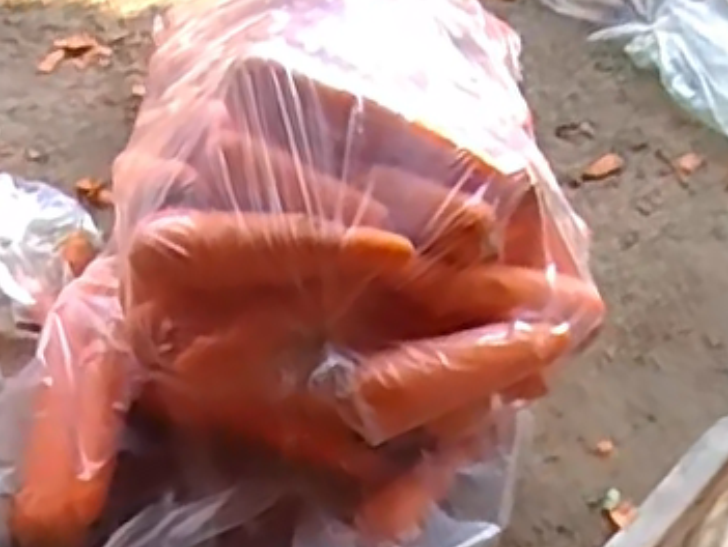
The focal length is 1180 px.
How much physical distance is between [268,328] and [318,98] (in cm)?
14.7

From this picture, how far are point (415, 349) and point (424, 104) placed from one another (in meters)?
0.172

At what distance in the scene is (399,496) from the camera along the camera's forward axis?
2.660ft

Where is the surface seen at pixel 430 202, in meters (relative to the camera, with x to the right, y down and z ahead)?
(0.039, -0.042, 0.703)

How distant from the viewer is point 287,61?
2.455ft

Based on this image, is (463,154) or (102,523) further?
(102,523)

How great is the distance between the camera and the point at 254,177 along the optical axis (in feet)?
2.351

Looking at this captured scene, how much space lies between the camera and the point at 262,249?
27.53 inches

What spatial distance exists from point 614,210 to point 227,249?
49.1 centimetres

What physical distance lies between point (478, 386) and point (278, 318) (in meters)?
0.125

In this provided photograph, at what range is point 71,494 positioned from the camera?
2.569 feet

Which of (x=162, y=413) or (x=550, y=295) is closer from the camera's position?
(x=550, y=295)

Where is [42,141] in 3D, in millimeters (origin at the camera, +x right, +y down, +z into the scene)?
(-314, -129, 1143)

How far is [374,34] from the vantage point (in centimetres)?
80.8

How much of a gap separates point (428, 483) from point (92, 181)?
468 millimetres

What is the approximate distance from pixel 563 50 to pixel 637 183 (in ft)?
0.719

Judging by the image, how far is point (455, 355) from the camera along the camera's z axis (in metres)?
0.690

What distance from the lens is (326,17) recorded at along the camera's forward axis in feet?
2.668

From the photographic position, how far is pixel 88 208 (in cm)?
105.8

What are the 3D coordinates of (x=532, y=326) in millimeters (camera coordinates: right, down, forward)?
(99, 31, 708)

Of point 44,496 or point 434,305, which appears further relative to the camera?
point 44,496

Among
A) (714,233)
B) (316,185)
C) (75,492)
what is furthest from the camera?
(714,233)

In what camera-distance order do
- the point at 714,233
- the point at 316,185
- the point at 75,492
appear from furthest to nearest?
the point at 714,233 > the point at 75,492 > the point at 316,185
